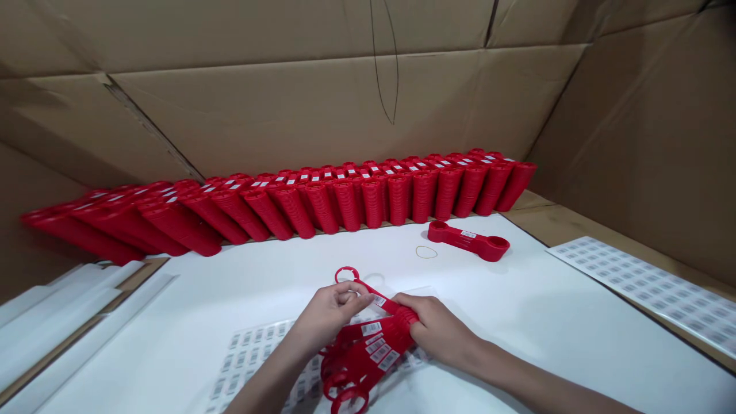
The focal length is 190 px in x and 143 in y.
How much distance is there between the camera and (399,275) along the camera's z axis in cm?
35.5

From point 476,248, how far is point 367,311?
0.26 metres

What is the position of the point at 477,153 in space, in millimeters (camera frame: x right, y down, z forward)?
(283, -187, 510)

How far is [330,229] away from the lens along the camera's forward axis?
474 millimetres

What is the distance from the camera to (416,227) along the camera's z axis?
1.573 feet

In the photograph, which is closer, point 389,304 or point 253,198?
point 389,304

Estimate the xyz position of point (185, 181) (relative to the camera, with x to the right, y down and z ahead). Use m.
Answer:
(-0.482, -0.080, 0.474)

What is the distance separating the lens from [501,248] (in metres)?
0.34

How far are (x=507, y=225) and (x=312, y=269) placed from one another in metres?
0.48

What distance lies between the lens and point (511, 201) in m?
0.47

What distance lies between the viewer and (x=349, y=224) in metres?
0.47

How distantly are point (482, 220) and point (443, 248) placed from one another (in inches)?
6.66

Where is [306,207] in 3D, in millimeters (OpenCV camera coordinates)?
(-155, 7, 424)

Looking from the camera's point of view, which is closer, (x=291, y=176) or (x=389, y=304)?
(x=389, y=304)

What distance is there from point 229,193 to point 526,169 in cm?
63.5

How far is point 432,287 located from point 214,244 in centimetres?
51.2

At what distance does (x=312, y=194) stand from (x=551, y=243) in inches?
20.73

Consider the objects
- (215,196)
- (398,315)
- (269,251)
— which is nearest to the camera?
(398,315)

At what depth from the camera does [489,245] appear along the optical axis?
1.131ft

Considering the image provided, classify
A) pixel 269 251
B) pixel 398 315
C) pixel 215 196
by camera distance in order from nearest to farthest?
1. pixel 398 315
2. pixel 215 196
3. pixel 269 251

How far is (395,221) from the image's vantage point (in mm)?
485

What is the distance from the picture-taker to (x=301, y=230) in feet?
1.51
